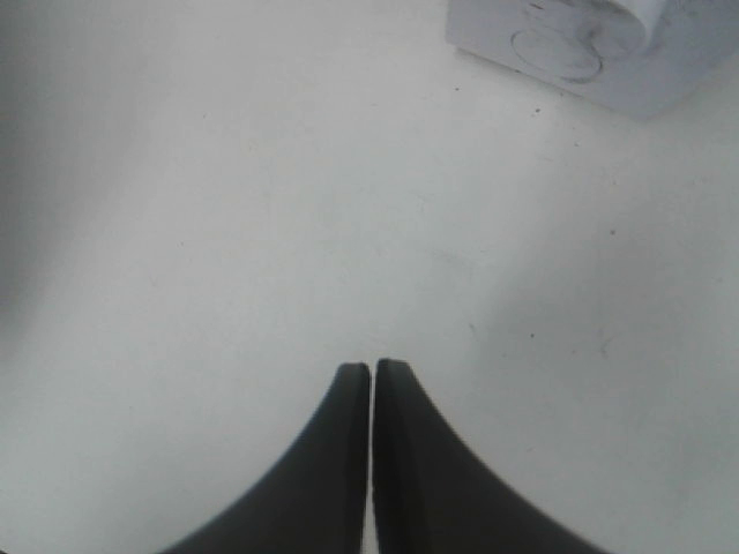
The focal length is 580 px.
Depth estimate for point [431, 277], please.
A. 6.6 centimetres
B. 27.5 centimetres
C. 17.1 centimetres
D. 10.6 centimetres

B

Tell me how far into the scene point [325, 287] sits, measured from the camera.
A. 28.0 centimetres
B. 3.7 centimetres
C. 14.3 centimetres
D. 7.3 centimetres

A

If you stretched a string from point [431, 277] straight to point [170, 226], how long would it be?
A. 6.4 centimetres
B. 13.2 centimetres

B

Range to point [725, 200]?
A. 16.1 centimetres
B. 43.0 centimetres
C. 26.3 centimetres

C

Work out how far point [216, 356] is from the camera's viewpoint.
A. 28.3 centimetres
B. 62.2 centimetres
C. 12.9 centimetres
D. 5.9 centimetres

A

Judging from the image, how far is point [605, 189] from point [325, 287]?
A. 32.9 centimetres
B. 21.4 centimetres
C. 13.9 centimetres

C

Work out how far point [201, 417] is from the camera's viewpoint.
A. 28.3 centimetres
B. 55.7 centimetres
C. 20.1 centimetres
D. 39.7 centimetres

A

